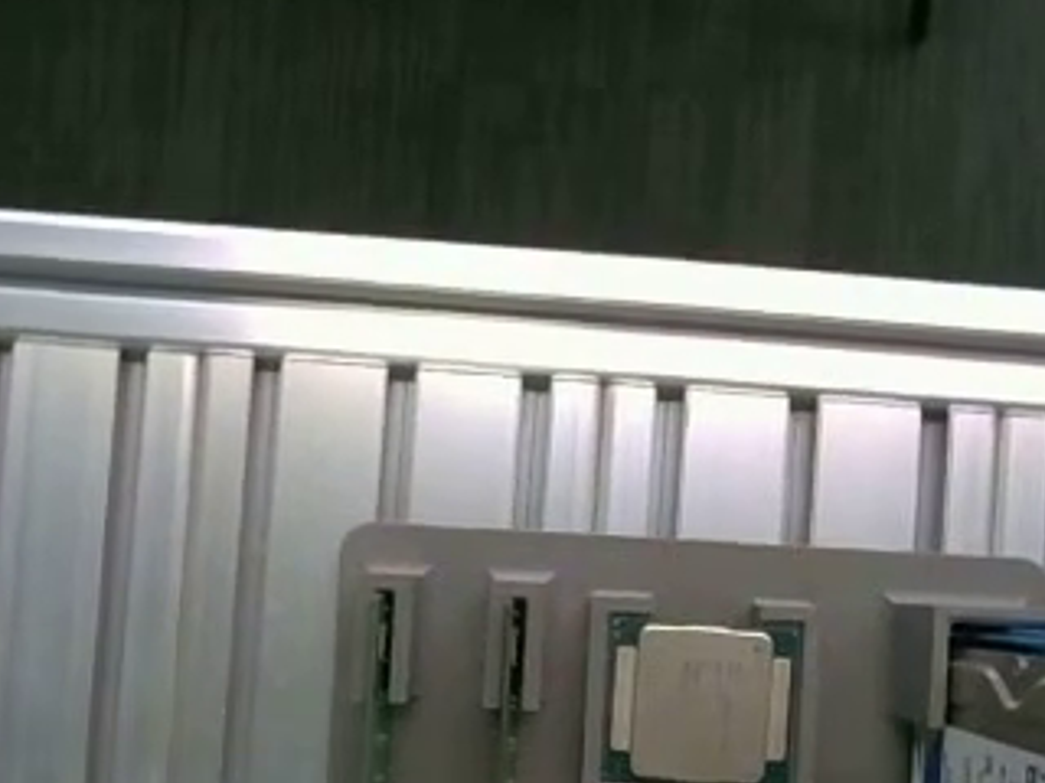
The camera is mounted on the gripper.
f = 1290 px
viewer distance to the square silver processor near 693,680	36.0 cm
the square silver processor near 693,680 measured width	4.3 cm
